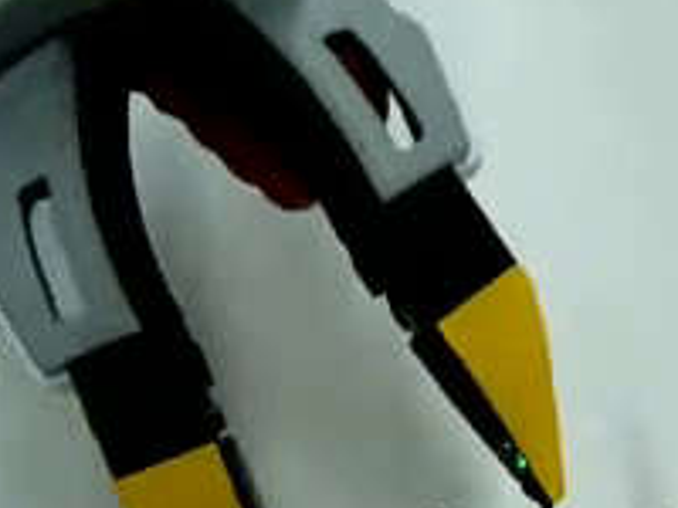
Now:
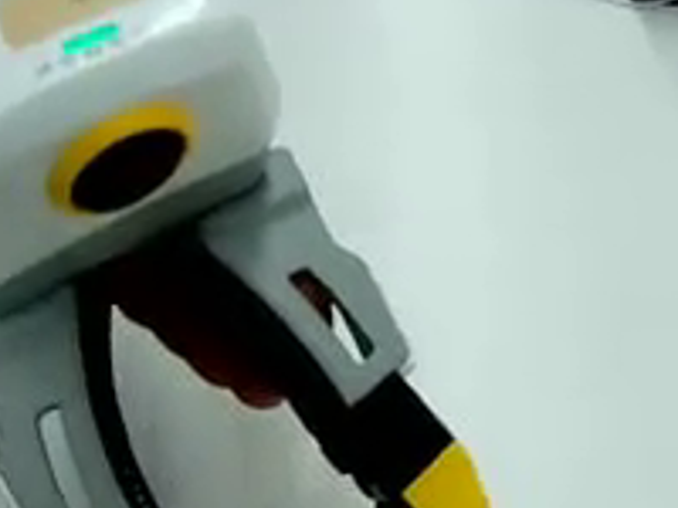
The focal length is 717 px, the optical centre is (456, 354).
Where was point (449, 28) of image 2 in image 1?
out of view
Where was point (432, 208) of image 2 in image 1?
[506, 25]
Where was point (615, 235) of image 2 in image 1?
out of view
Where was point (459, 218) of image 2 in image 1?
[536, 35]
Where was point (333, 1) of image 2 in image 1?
out of view
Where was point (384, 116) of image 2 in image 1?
out of view
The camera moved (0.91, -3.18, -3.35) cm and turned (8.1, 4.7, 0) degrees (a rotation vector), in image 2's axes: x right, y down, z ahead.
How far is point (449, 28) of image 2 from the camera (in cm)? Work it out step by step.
In image 1: out of view, so can't triangulate
Estimated depth: about 45.1 cm
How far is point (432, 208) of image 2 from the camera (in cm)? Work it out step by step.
In image 1: (506, 25)
Lens distortion: too large to triangulate
Estimated depth: about 34.4 cm
